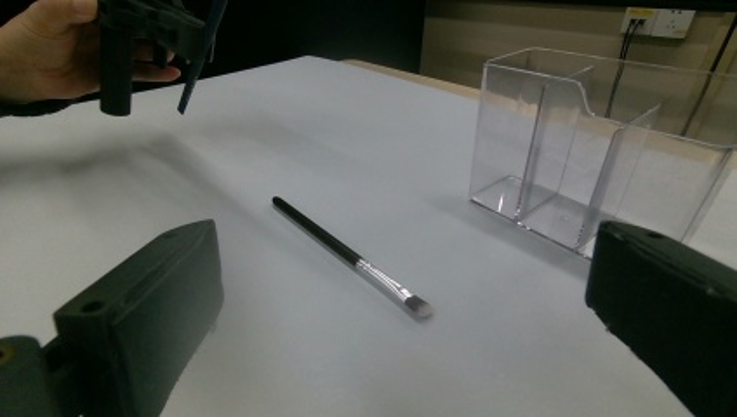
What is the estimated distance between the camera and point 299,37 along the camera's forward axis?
1040 millimetres

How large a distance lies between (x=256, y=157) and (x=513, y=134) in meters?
0.23

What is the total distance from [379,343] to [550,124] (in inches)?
5.91

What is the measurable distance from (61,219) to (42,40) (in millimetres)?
133

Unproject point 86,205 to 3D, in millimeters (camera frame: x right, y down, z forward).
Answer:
(-224, -1, 298)

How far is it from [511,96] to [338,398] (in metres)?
0.19

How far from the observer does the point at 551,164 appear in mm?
219

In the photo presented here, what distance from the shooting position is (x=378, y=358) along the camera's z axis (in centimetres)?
17.5

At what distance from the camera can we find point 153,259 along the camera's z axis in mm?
63

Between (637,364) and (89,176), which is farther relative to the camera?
(89,176)

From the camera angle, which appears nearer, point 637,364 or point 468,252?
point 637,364

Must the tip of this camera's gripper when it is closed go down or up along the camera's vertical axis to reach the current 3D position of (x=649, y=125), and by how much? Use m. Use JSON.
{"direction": "up", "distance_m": 0.054}

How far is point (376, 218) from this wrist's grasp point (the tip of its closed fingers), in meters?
0.16

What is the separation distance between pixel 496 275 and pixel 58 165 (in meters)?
0.41

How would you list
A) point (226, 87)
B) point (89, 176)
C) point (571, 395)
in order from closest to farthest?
1. point (571, 395)
2. point (89, 176)
3. point (226, 87)

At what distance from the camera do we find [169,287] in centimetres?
6.2

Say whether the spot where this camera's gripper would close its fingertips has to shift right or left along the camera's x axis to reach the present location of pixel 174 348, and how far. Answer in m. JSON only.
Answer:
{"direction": "left", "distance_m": 0.043}

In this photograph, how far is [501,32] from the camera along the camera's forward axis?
151.9cm

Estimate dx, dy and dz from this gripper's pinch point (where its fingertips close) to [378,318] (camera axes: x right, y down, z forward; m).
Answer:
(-0.003, 0.051, 0.082)

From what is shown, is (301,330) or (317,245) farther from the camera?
(317,245)

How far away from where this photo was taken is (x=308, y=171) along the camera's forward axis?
1.091 ft

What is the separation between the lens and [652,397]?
0.15 meters

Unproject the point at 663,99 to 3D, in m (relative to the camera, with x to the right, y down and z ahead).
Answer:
(0.172, -0.063, 0.218)

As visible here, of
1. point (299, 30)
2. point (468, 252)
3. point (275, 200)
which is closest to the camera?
point (468, 252)

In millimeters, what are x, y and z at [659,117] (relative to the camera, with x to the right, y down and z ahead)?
(176, -55, 226)

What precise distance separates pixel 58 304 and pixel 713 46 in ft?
5.11

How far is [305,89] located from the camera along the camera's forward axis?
1.756ft
